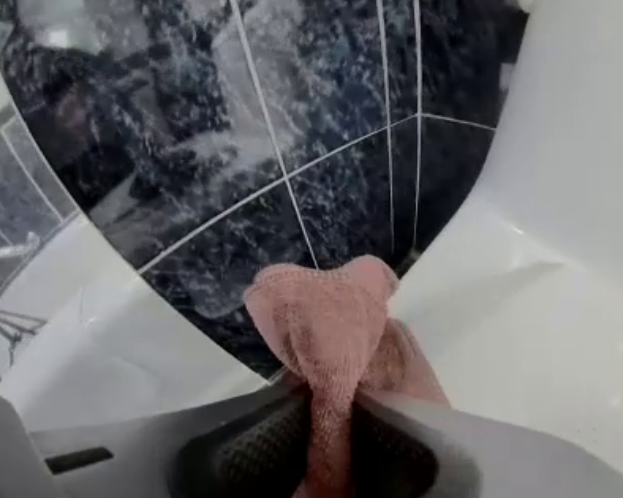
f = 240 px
How much greater is the camera distance to point 324,97 than to point 160,84? Use a full sentence. With point 160,84 set to zero depth, point 324,97 sits at 11.4cm.
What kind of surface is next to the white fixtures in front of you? Dark, shiny tiles with pale lines
in the picture how much farther away point 453,92 is than point 347,291
Use a full sentence. How much farther point 453,92 is than point 347,291 from the camera: 24.4cm.
Which is closer to the camera if you compare point 481,103 and the pink-red woven cloth @ 324,313? Use a full sentence. Looking at point 481,103 and the pink-red woven cloth @ 324,313, what sits nearer the lens is the pink-red woven cloth @ 324,313.
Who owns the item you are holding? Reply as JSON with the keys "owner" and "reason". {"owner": null, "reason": "can't tell from the photo"}
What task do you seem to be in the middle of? Wiping or cleaning a bathroom
Please determine how far apart point 453,92 and the pink-red woven cloth @ 324,313 are. Use a full sentence. Measured in 3D, the distance from point 453,92 to the pink-red woven cloth @ 324,313 is 48.0cm.
